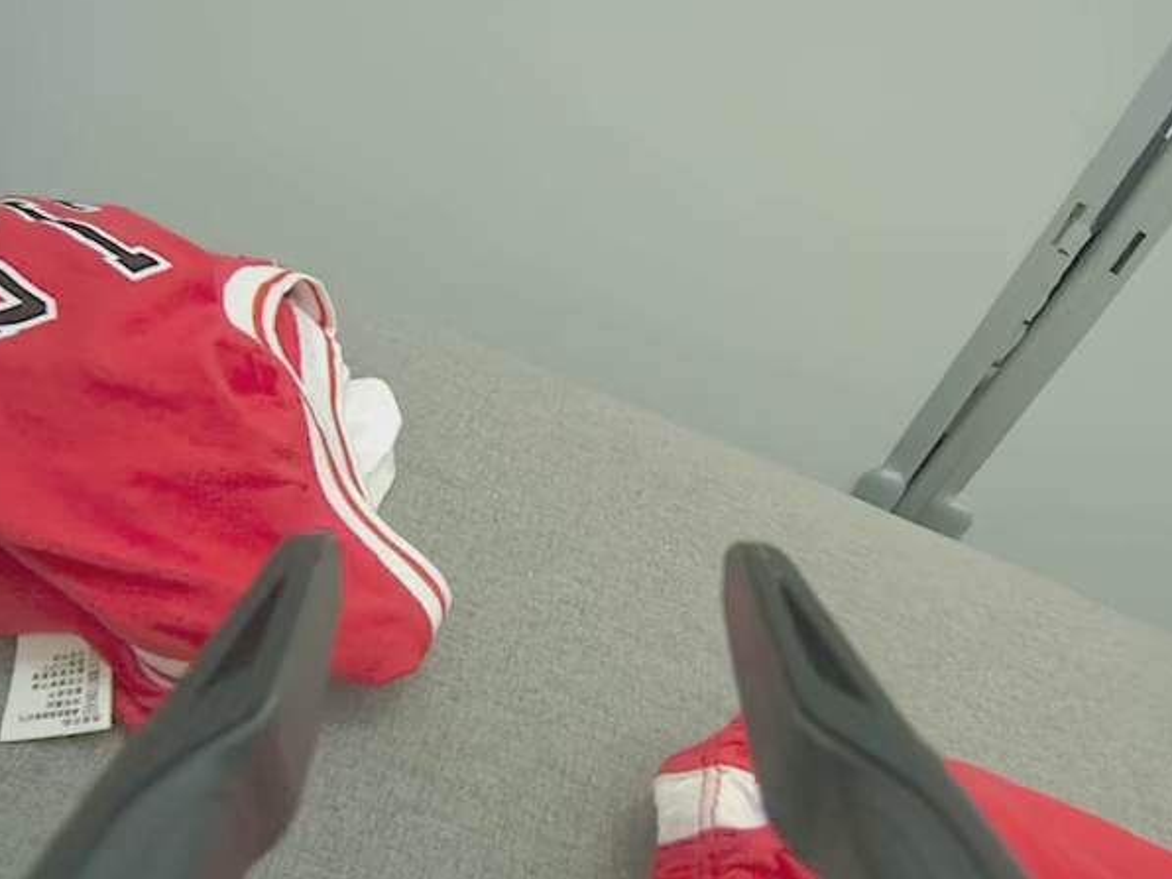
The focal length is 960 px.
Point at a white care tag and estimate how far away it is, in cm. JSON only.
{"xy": [61, 675], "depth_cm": 23.9}
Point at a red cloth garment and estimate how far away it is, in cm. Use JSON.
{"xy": [26, 465], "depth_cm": 22.0}
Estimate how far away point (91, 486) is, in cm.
22.4
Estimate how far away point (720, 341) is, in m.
0.840
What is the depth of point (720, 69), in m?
0.722
